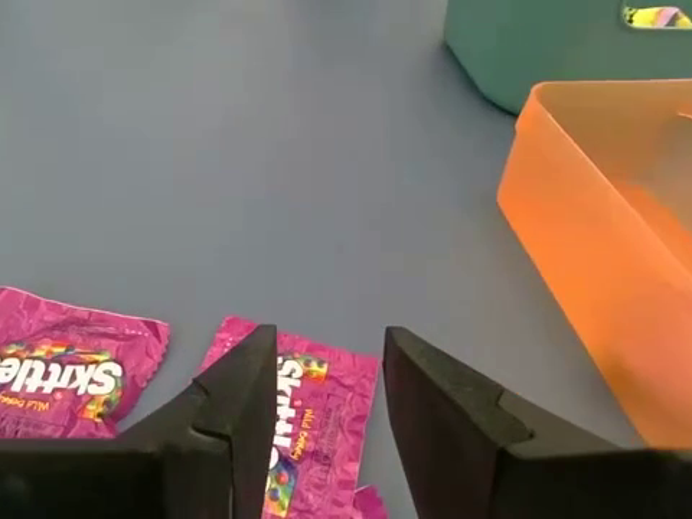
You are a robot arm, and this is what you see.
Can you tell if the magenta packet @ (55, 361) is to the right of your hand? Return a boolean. False
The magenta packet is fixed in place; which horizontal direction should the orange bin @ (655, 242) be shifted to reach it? left
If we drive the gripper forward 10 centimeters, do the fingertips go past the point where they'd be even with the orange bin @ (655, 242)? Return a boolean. True
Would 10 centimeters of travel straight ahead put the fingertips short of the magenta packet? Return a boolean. False
